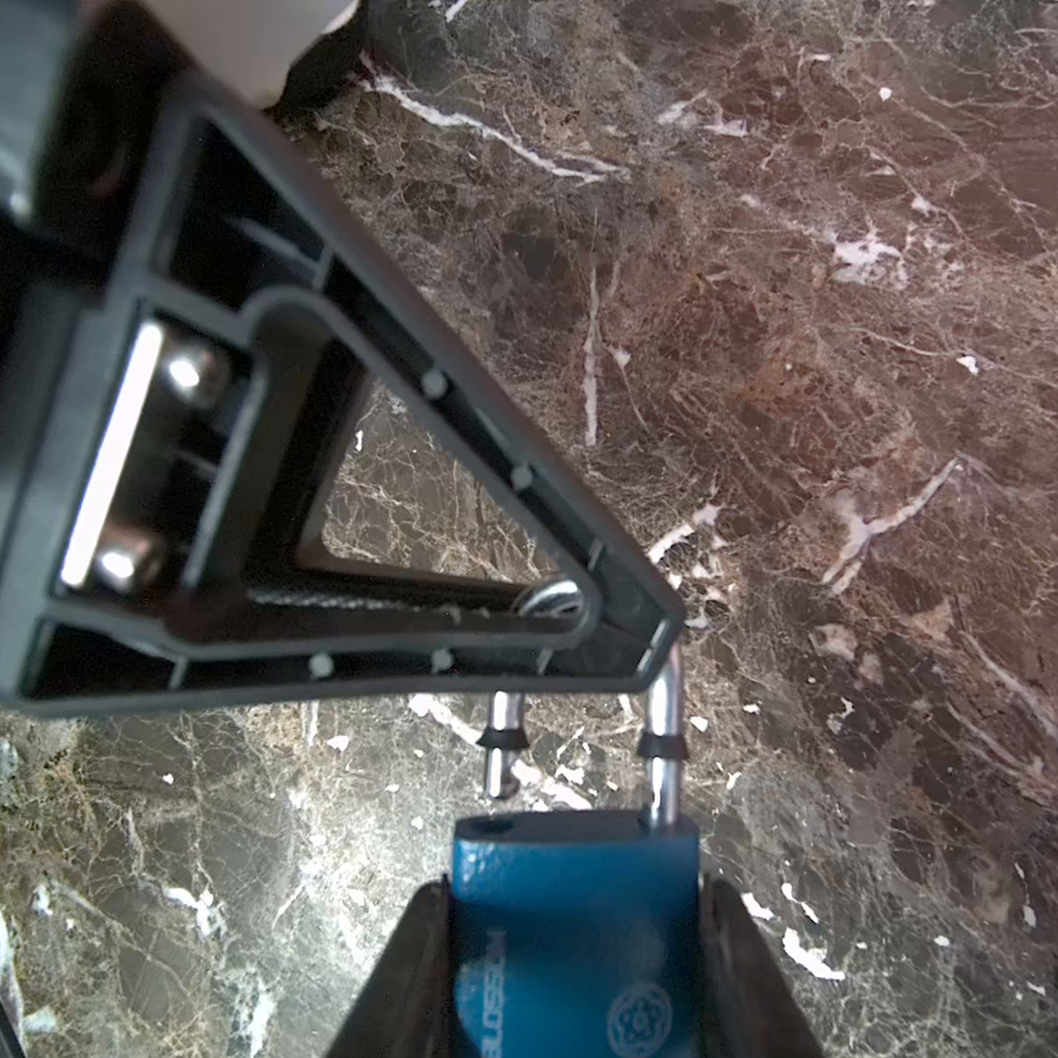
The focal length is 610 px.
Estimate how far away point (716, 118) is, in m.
0.298
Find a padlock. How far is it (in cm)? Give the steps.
Location: (576, 890)
Opposite edges: (450, 872), (698, 870)
Apparent size = sqrt((698 - 450)**2 + (872 - 870)**2) = 248 px
Real size ~ 3.6 cm
Distance = focal length * real size / apparent size = 610 * 3.6 / 248 = 8.9 cm
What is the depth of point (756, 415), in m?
0.259
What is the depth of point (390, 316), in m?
0.073
